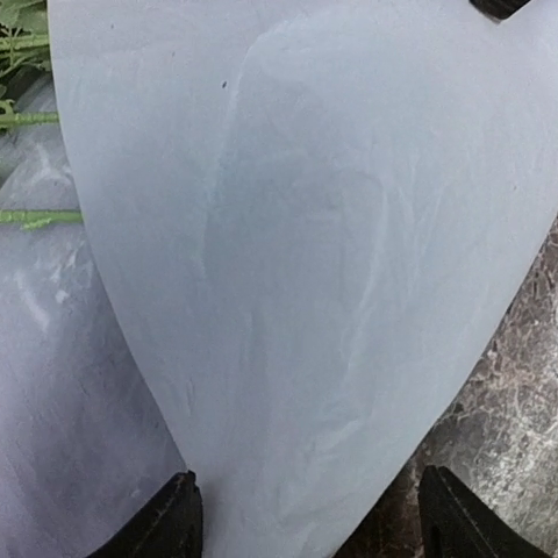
fingertip-to-paper at 348,233 distance	0.083m.
